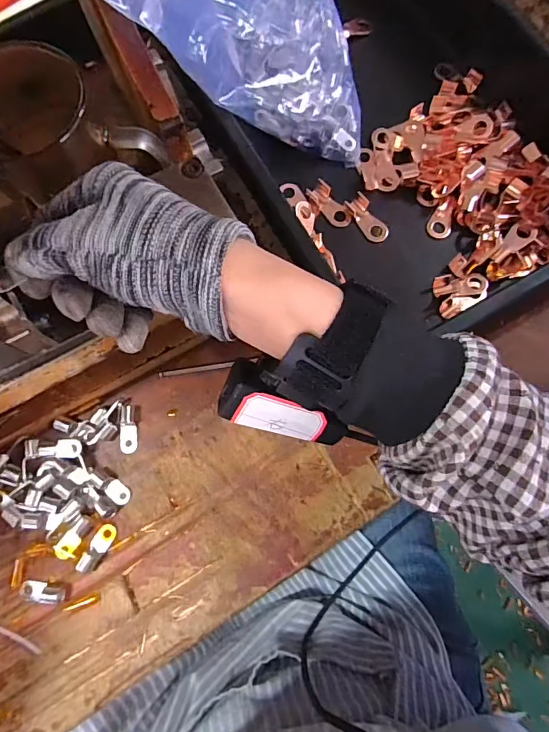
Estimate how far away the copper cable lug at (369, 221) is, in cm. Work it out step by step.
Edge pixels: (353, 199), (383, 241)
Real size ≈ 4.2 cm
Size in the image = √((383 − 353)² + (241 − 199)²) = 52 px
Focal length ≈ 440 px
Depth = focal length × real size ÷ size in the image = 440 × 4.2 ÷ 52 = 35.5 cm
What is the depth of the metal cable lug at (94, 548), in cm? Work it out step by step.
Edge pixels: (112, 524), (82, 573)
Real size ≈ 4.0 cm
Size in the image = √((112 − 82)² + (573 − 524)²) = 57 px
Depth = focal length × real size ÷ size in the image = 440 × 4.0 ÷ 57 = 30.9 cm
